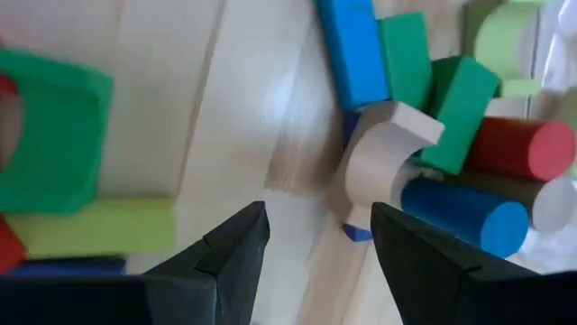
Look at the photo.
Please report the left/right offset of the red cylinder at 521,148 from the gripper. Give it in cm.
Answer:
10.1 cm to the right
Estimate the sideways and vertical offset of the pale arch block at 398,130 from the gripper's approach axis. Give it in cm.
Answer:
3.8 cm to the right, 2.3 cm up
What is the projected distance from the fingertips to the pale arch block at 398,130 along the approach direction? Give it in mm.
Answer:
~37 mm
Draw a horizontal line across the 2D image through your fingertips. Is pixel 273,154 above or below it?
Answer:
above
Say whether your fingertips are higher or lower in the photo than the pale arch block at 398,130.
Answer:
lower
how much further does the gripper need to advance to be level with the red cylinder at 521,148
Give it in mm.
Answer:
~40 mm
